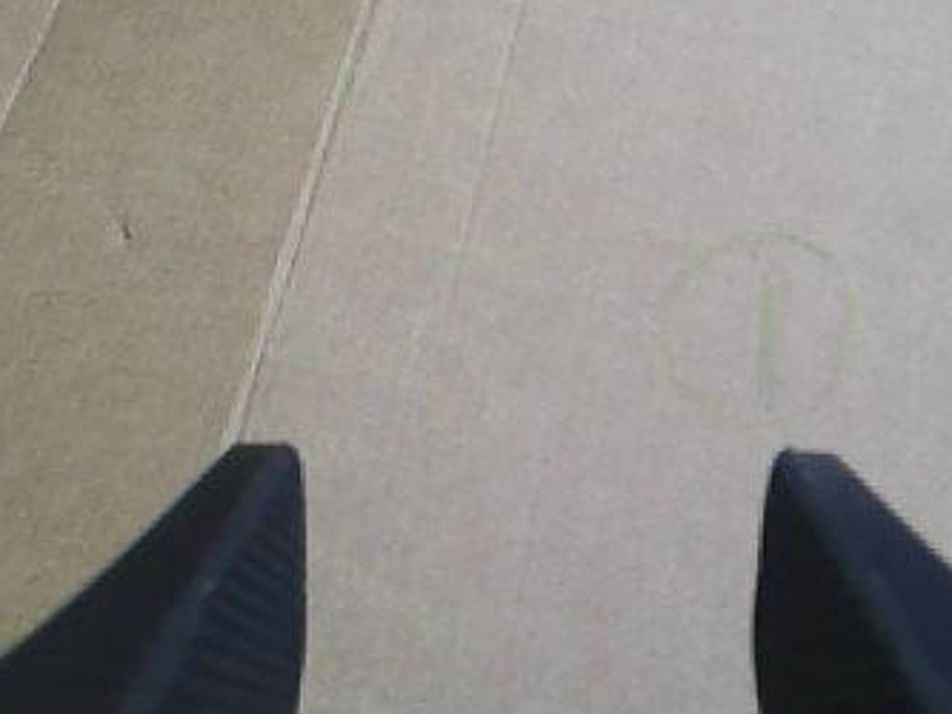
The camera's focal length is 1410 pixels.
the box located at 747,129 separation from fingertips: 27.7 centimetres
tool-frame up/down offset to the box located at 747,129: 5.2 centimetres down
